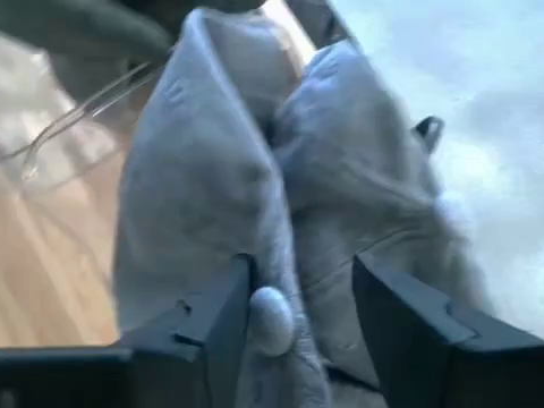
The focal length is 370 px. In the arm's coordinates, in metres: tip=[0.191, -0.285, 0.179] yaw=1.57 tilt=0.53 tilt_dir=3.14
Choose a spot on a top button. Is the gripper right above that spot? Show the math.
Top button: pixel (268, 320)
Going straight down, the gripper lands at: (298, 267)
Error right in the image ≈ -0.011 m
Error up in the image ≈ -0.013 m
Image right, in the arm's axes = (cos(yaw), sin(yaw)) = (cos(1.57), sin(1.57)) = (0.001, 1.000)
Image up, in the arm's axes = (-sin(yaw), cos(yaw)) = (-1.000, 0.001)
Move = error right × image right + error up × image up = -0.011 × (0.001, 1.000) + (-0.013) × (-1.000, 0.001) = (0.013, -0.011) m
Target = tip + move = (0.191, -0.285) + (0.013, -0.011) = (0.204, -0.296) m
Length of the move = √(0.013² + (-0.011)²) = 0.017 m
Lined up (within 0.02 m)? 0.017 < 0.02, so yes
